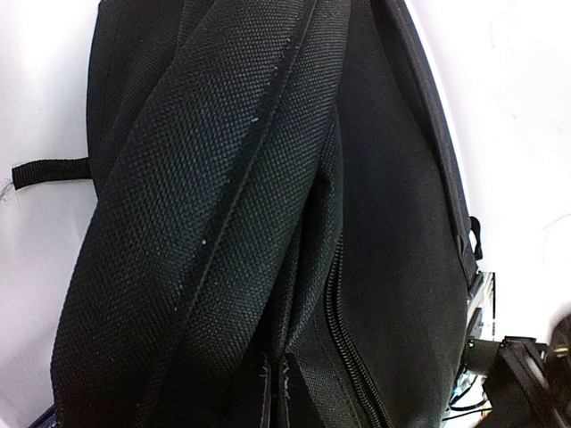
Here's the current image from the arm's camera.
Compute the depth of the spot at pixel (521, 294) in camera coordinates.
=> About 470 mm.
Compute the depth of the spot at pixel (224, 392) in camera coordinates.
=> About 73 mm.
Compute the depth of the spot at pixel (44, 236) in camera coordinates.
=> About 105 mm.
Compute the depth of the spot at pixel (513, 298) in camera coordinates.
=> About 485 mm.
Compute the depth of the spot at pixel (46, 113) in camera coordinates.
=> About 107 mm.
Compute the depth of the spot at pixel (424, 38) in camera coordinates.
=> About 438 mm.
